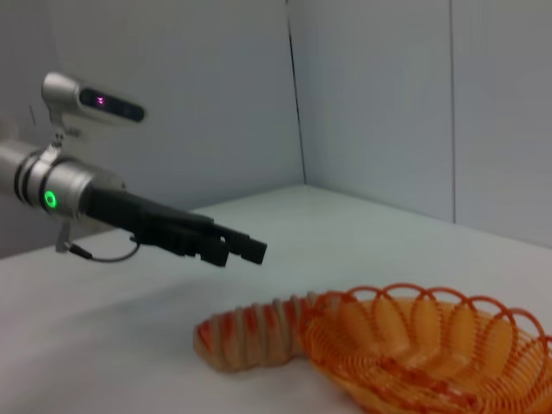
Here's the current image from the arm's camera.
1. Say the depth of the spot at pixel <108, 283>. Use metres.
Roughly 0.661 m from the viewpoint.
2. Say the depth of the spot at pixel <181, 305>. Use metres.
Roughly 0.571 m from the viewpoint.
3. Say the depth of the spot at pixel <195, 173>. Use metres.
Roughly 0.975 m from the viewpoint.
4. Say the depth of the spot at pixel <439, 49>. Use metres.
Roughly 0.674 m from the viewpoint.
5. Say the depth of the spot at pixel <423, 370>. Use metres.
Roughly 0.386 m from the viewpoint.
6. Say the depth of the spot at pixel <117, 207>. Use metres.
Roughly 0.440 m from the viewpoint.
